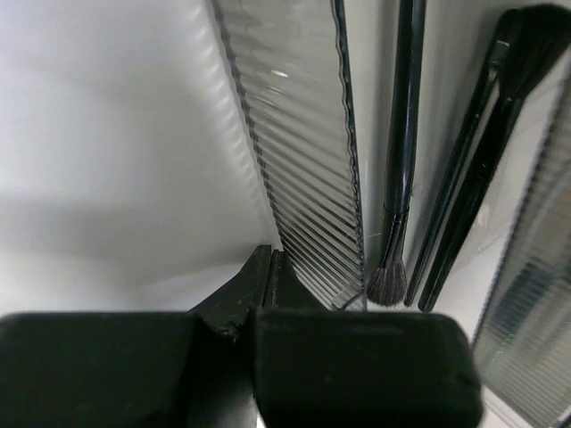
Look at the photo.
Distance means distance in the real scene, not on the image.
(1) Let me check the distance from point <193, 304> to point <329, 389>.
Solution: 12.1 centimeters
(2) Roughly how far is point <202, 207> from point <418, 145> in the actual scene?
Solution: 10.6 centimeters
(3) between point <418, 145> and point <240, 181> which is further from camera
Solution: point <418, 145>
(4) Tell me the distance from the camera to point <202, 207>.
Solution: 12.2 centimeters
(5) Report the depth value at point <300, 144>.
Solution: 11.4 centimeters
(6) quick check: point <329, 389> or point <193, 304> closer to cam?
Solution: point <329, 389>
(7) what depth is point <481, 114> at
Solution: 15.4 centimeters
